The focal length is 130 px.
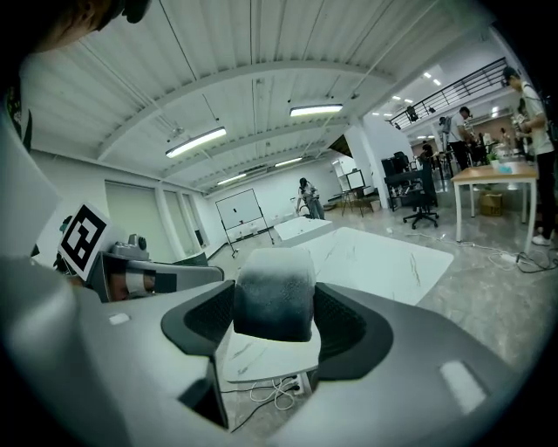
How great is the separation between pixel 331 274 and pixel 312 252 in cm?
23.9

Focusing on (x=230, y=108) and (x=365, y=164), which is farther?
(x=365, y=164)

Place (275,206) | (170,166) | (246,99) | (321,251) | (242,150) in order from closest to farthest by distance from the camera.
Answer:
(321,251), (246,99), (170,166), (242,150), (275,206)

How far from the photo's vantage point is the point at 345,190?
3.47m

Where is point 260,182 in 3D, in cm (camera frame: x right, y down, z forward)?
(-64.1, -141.0, 482.2)

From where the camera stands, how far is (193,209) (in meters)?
4.67

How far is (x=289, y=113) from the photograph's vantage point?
2.44 meters

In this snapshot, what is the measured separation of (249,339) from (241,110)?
2901 millimetres

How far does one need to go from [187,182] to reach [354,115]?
5719mm

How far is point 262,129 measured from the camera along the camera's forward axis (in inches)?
111.59

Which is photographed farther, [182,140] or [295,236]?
[182,140]

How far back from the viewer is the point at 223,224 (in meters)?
3.82

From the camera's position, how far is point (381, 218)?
8.365 ft

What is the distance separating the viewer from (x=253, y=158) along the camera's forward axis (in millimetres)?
4464

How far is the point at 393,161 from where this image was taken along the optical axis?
2983 millimetres

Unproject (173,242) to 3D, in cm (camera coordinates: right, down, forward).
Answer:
(-272.5, 60.0, 293.1)

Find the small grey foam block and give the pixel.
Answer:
(273, 292)

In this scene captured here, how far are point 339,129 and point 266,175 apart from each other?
3.05m
